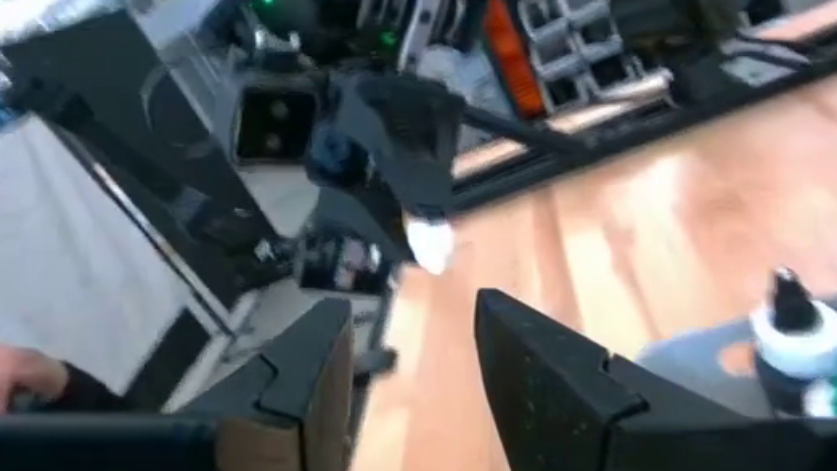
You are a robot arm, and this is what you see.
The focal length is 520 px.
Prompt: How far should I advance the hand so its fingertips are level with the bottle near (800, 330)?
Response: Along the tool axis, the bottle near (800, 330) sits beyond the tool tip by 7.1 cm.

Prompt: Compared with the jaws, is the bottle near (800, 330) on the left or the right?
Response: In the photo, the bottle near (800, 330) is found to the right of the gripper.

Prompt: In the tool frame, what's the up/down move from the current aim to the bottle near (800, 330)?
Response: Looking through the wrist camera, the vertical separation between the gripper's forward line and the bottle near (800, 330) is 5.2 cm down.

